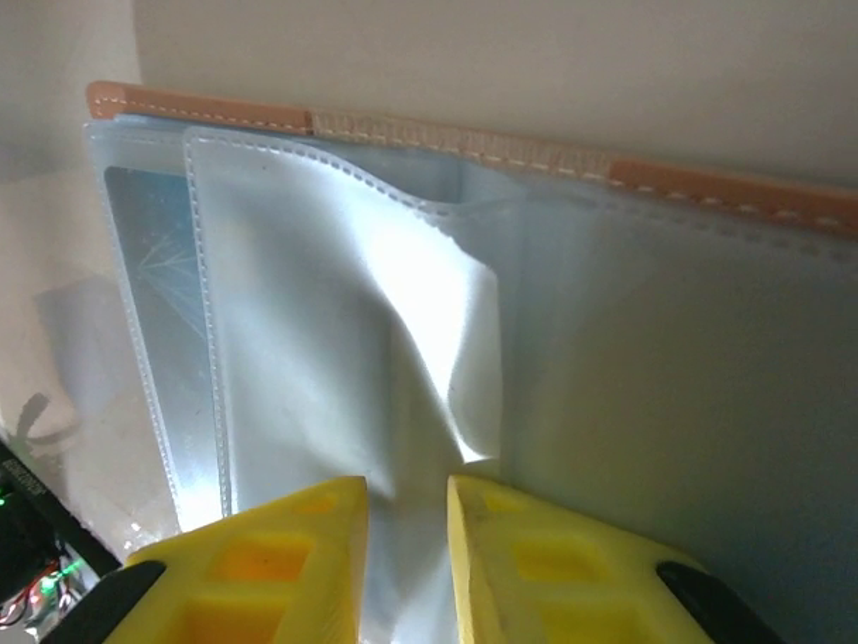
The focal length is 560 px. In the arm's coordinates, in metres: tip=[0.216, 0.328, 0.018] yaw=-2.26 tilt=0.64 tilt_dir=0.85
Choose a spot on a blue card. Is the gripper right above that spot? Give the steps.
Blue card: at (160, 256)
Going straight down, the gripper lands at: (411, 503)
Error right in the image ≈ -0.054 m
Error up in the image ≈ 0.034 m
Image right, in the arm's axes = (cos(yaw), sin(yaw)) = (cos(-2.26), sin(-2.26)) = (-0.636, -0.772)
Image up, in the arm's axes = (-sin(yaw), cos(yaw)) = (0.772, -0.636)
Move = error right × image right + error up × image up = -0.054 × (-0.636, -0.772) + 0.034 × (0.772, -0.636) = (0.061, 0.020) m
Goal = tip + move = (0.216, 0.328) + (0.061, 0.020) = (0.277, 0.348) m
Length of the move = √(0.061² + 0.020²) = 0.064 m
Lined up (within 0.02 m)? 0.064 ≥ 0.02, so no
